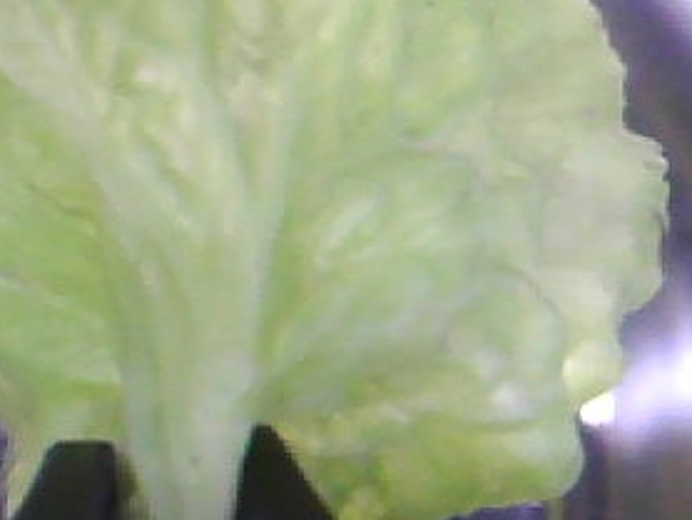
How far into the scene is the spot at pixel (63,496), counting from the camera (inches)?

about 3.9 inches

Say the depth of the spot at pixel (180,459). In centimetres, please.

about 10.6 centimetres

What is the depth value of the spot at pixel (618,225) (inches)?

about 5.2 inches

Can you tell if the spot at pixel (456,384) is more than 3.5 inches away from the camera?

yes

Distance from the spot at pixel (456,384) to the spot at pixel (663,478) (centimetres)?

about 8.6 centimetres

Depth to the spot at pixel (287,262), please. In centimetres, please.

about 11.3 centimetres

